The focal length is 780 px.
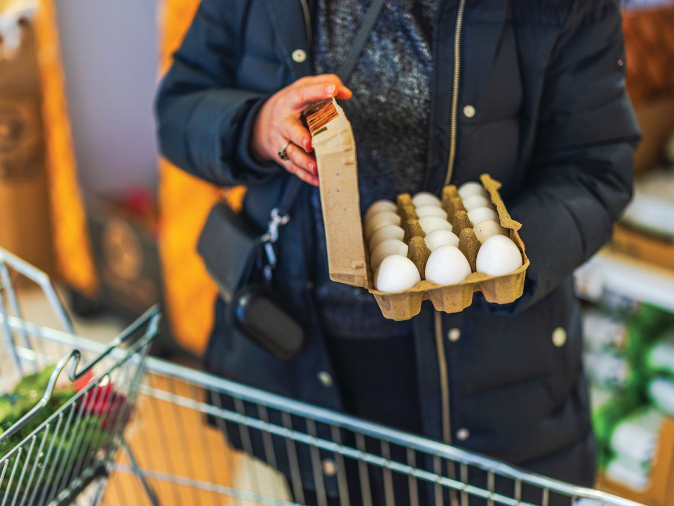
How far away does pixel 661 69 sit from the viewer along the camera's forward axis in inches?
72.5

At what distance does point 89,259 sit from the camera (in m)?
3.03

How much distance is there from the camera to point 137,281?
9.16 feet

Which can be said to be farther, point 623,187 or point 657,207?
point 657,207

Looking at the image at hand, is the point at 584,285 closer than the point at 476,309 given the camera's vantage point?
No

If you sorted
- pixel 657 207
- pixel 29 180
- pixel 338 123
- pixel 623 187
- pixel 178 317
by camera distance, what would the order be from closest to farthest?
1. pixel 338 123
2. pixel 623 187
3. pixel 657 207
4. pixel 178 317
5. pixel 29 180

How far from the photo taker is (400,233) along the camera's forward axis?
87 centimetres

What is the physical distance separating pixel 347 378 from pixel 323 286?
0.54 ft

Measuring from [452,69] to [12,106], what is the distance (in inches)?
93.4

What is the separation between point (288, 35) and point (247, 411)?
2.05 ft

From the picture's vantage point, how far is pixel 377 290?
30.2 inches

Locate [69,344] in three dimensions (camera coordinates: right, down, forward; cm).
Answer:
(-39, 13, 113)

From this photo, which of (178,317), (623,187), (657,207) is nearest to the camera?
(623,187)

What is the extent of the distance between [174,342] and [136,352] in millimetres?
1738

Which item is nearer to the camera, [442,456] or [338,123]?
[338,123]

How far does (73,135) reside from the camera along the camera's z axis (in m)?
2.97

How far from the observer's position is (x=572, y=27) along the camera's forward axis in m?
1.00

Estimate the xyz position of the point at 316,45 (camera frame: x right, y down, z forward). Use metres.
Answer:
(-0.03, -0.28, 1.06)

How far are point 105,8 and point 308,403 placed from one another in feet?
7.49

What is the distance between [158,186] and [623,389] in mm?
2072

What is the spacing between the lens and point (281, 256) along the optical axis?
1.15m

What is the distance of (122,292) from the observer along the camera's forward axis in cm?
289

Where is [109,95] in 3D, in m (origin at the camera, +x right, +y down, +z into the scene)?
(-0.88, -0.61, 3.04)
